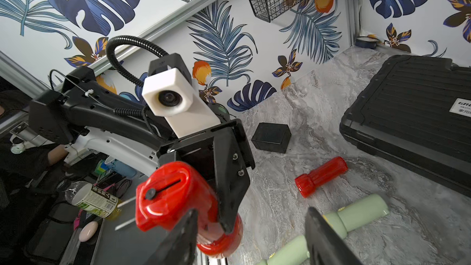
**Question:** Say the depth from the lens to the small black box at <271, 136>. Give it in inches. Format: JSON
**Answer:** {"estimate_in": 21.5}

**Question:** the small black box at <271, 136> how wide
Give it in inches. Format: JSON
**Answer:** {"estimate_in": 4.4}

